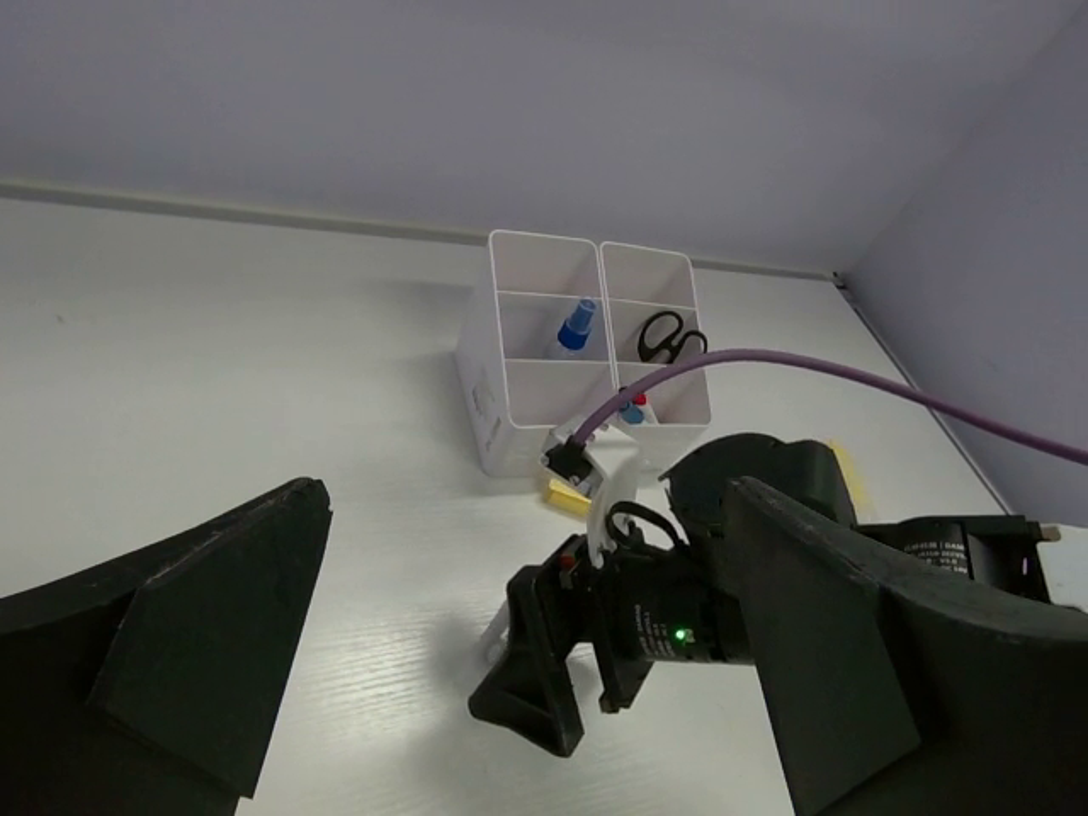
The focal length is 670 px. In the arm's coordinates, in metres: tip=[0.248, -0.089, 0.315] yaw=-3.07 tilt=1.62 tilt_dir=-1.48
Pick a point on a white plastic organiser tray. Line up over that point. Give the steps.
White plastic organiser tray: pixel (519, 391)
Spot straight below the gripper: (353, 799)
Error right in the image ≈ 0.066 m
Error up in the image ≈ 0.274 m
Image right, in the arm's axes = (cos(yaw), sin(yaw)) = (cos(-3.07), sin(-3.07)) = (-0.997, -0.072)
Image up, in the arm's axes = (-sin(yaw), cos(yaw)) = (0.072, -0.997)
Move = error right · image right + error up · image up = 0.066 · (-0.997, -0.072) + 0.274 · (0.072, -0.997) = (-0.046, -0.278) m
New position = tip + move = (0.248, -0.089) + (-0.046, -0.278) = (0.202, -0.367) m
Distance to move = √((-0.046)² + (-0.278)²) = 0.282 m
Already lined up (within 0.02 m)? 0.282 ≥ 0.02, so no
